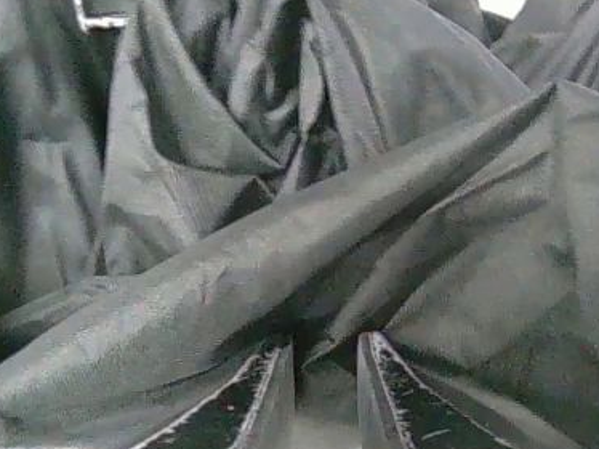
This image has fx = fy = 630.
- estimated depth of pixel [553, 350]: 13 cm
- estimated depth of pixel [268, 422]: 9 cm
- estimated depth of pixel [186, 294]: 13 cm
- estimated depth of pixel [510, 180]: 14 cm
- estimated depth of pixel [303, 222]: 13 cm
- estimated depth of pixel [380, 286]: 14 cm
